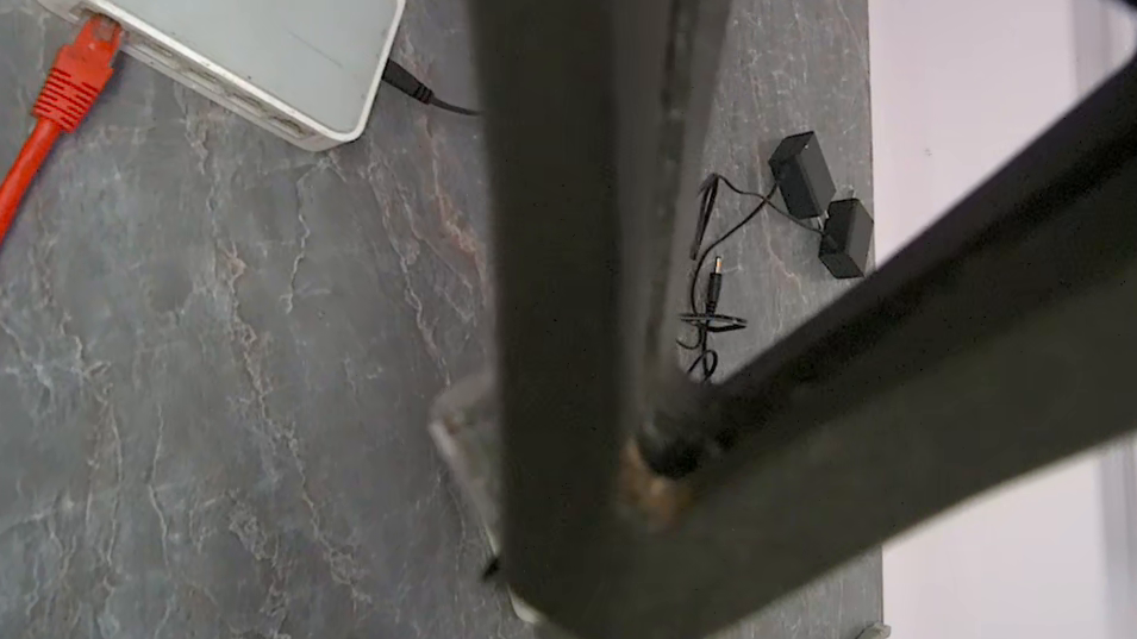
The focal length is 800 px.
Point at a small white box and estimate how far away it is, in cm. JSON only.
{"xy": [260, 12], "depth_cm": 27.5}
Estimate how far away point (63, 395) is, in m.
0.242
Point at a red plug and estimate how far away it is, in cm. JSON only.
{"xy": [85, 61], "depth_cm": 24.0}
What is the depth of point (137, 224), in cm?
26.1
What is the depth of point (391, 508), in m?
0.323
